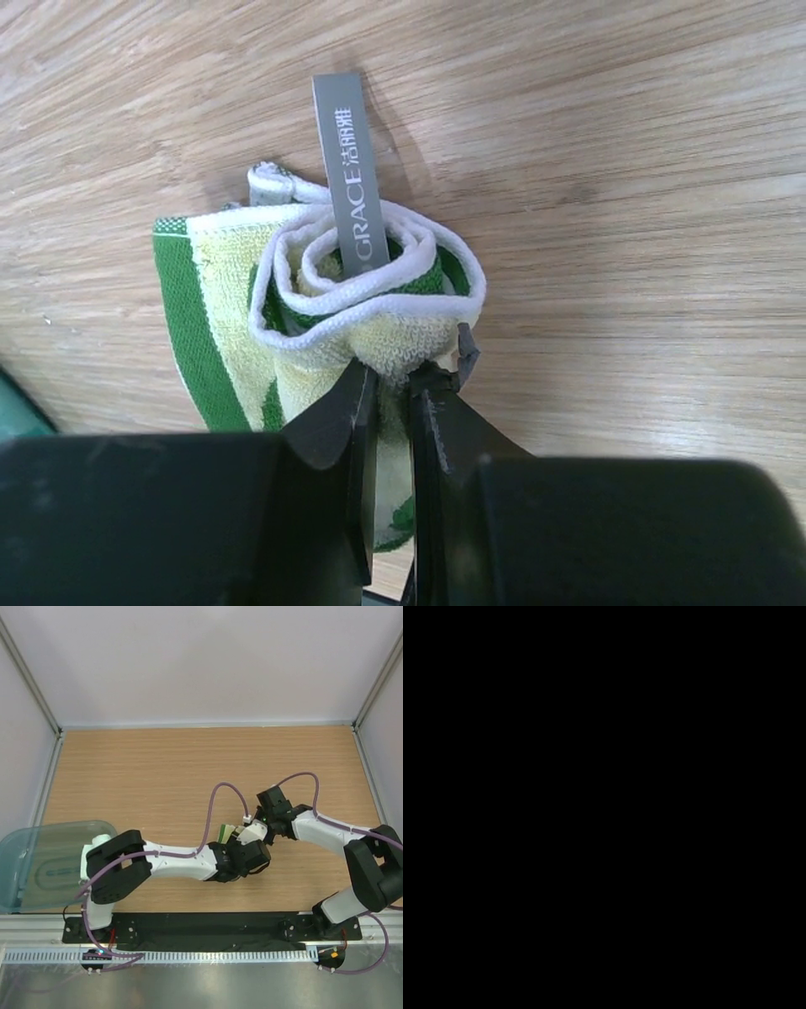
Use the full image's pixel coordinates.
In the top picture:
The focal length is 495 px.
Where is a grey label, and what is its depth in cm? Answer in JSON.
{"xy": [347, 166], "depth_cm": 12.7}
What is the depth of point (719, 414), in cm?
13.4
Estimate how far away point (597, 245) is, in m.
0.12
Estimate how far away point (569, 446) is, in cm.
16.5
